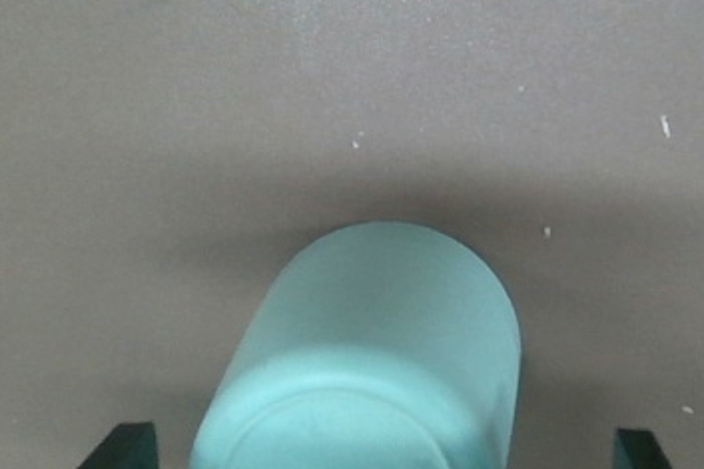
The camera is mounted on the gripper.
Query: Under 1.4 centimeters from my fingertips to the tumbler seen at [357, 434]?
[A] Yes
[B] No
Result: B
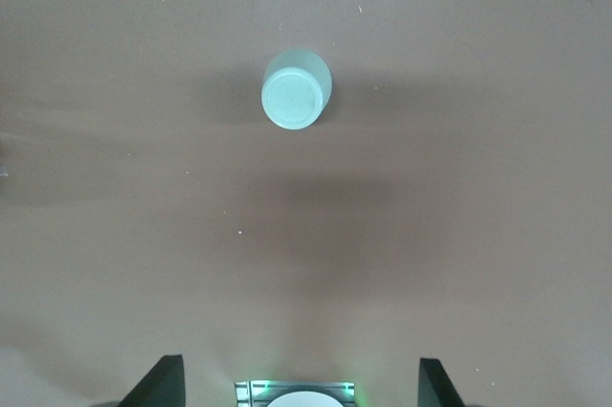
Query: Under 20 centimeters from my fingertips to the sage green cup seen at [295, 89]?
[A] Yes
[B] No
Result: B
